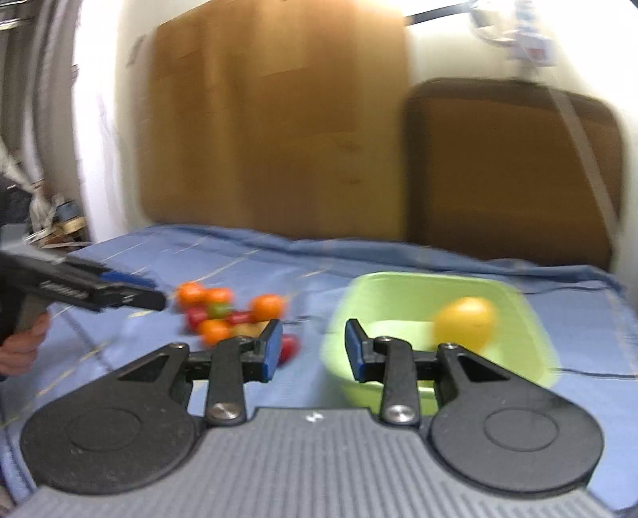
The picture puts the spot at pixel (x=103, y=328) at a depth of thirty-two centimetres.
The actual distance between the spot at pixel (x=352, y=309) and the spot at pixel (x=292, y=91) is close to forty centimetres.
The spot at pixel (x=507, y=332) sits twenty-four centimetres from the camera.
